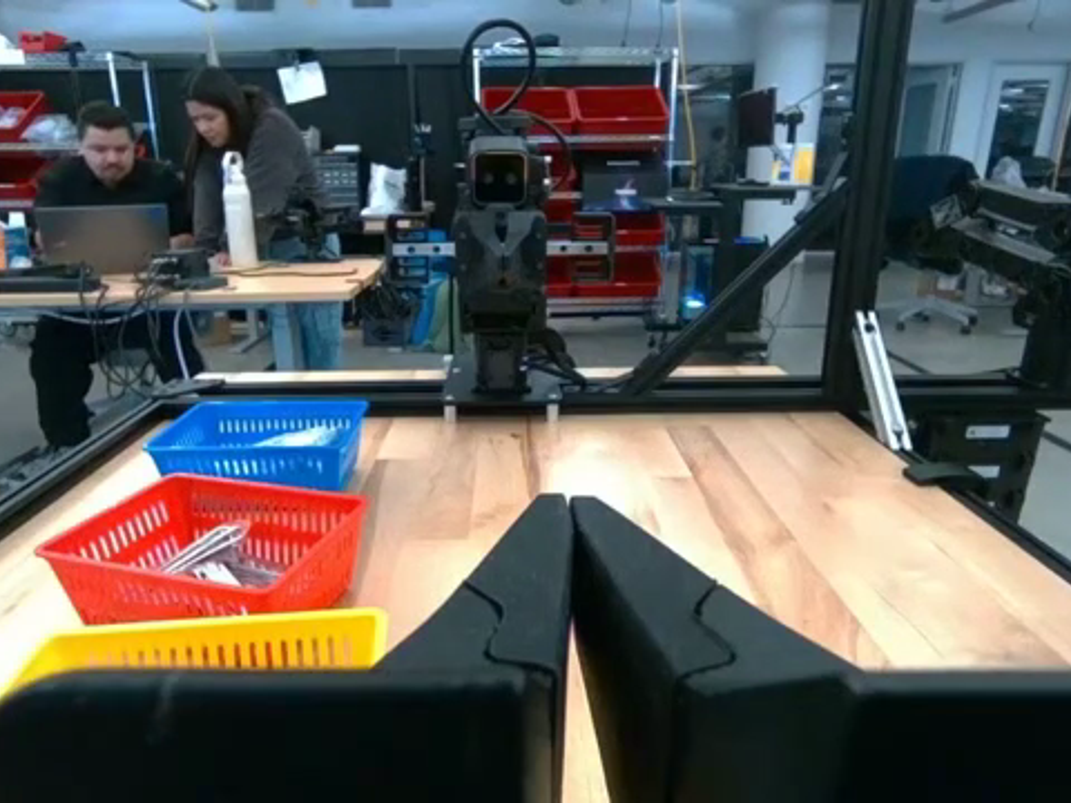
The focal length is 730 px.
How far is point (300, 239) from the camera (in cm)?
276.2
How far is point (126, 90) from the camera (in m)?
3.933
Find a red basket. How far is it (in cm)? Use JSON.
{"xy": [139, 545], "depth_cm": 45.3}
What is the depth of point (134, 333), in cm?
258.5
